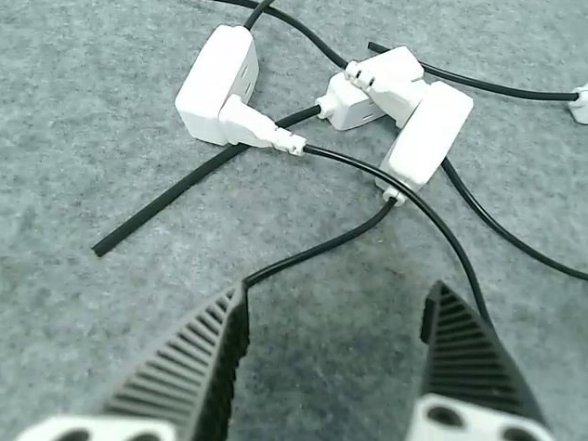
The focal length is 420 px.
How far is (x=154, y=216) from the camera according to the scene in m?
0.18

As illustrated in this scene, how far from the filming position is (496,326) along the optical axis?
0.609 ft

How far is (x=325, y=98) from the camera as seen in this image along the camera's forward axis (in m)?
0.21

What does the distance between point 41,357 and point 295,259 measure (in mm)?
102

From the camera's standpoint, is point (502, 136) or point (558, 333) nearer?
point (558, 333)

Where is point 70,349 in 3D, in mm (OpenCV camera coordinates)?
(-82, 47, 153)

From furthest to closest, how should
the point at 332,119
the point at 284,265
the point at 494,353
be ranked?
the point at 332,119
the point at 284,265
the point at 494,353

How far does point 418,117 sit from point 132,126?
0.443ft

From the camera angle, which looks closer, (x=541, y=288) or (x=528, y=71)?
(x=541, y=288)

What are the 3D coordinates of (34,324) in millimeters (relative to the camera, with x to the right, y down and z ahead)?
(-96, 39, 155)

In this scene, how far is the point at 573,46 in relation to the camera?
0.31m

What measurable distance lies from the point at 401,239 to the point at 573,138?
0.473 ft

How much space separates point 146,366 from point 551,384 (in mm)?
170

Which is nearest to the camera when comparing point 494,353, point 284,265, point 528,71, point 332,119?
point 494,353

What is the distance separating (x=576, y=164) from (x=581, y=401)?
0.14m

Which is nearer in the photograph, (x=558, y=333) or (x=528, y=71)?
(x=558, y=333)

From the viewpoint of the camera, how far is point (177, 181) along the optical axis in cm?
19.5

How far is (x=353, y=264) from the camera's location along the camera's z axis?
0.19m

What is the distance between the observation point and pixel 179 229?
18.3cm

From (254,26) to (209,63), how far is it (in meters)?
0.09

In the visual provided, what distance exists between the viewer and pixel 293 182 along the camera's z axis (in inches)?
8.06

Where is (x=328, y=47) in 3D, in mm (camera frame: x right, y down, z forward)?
(21, -104, 253)

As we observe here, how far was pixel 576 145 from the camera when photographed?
25.3cm
